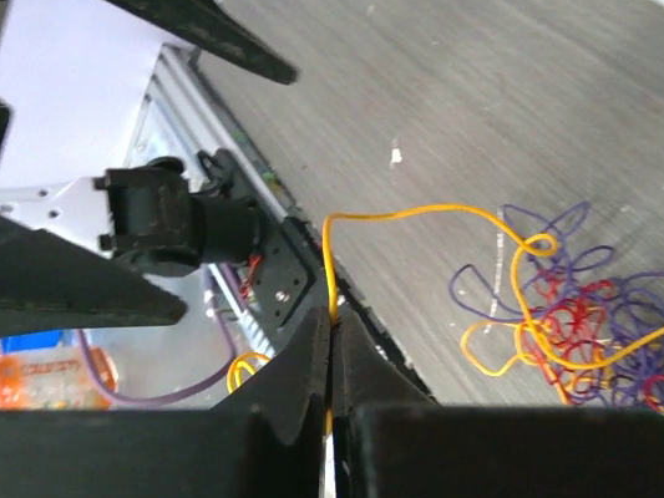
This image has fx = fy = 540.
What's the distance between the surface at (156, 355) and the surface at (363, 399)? About 66.8 centimeters
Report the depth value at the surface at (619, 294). About 28.3 centimeters
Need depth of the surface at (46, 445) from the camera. About 3.3 centimeters
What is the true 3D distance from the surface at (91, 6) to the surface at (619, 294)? About 61.8 centimeters
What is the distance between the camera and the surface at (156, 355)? About 69.7 centimeters
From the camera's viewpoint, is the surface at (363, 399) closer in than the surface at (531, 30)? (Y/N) Y
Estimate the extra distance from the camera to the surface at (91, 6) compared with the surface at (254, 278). About 9.5 centimeters
